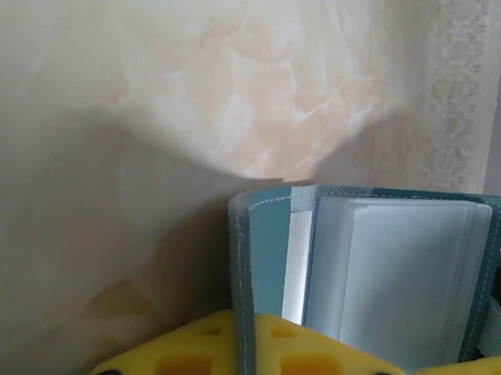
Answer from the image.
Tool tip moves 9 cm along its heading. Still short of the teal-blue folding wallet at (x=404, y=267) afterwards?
nope
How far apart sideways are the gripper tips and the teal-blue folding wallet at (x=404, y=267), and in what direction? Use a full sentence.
The lateral offset of the teal-blue folding wallet at (x=404, y=267) from the gripper fingertips is 5 cm to the right.
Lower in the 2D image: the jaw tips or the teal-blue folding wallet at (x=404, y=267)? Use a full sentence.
The jaw tips are lower in the 2D image.
